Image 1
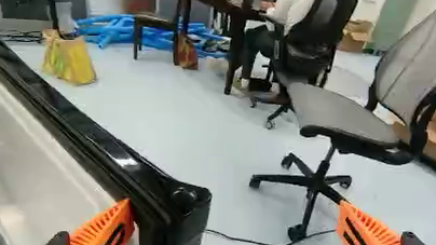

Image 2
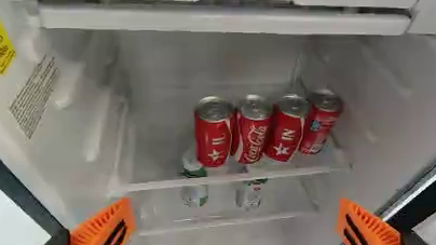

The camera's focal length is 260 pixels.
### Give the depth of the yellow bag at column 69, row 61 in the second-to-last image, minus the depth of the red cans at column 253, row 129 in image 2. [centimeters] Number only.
159

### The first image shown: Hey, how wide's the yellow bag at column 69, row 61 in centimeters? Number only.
41

